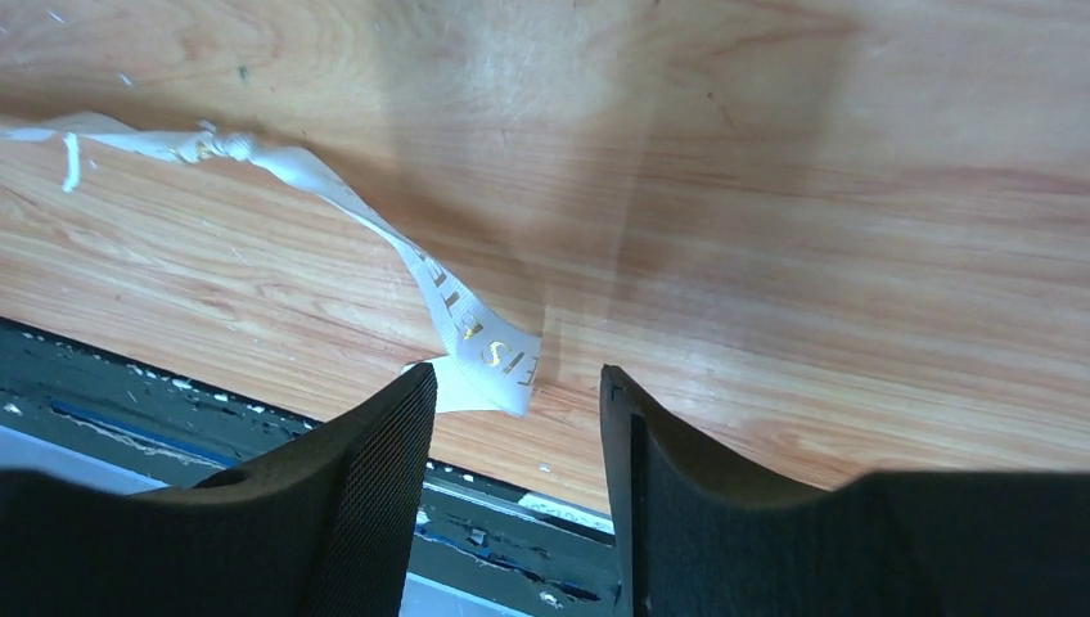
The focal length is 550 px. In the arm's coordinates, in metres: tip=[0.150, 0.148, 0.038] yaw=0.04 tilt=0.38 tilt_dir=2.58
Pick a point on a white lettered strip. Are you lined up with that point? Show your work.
White lettered strip: pixel (486, 369)
Going straight down, the gripper lands at: (547, 319)
Gap right in the picture ≈ -0.017 m
Gap up in the picture ≈ -0.016 m
Picture right, in the arm's axes = (cos(yaw), sin(yaw)) = (cos(0.04), sin(0.04)) = (0.999, 0.040)
Picture up, in the arm's axes = (-sin(yaw), cos(yaw)) = (-0.040, 0.999)
Move = gap right * picture right + gap up * picture up = -0.017 * (0.999, 0.040) + (-0.016) * (-0.040, 0.999) = (-0.016, -0.017) m
Goal = tip + move = (0.150, 0.148) + (-0.016, -0.017) = (0.134, 0.131) m
Length of the move = sqrt((-0.016)^2 + (-0.017)^2) = 0.023 m
Lined up (within 0.02 m)? 0.023 >= 0.02, so no
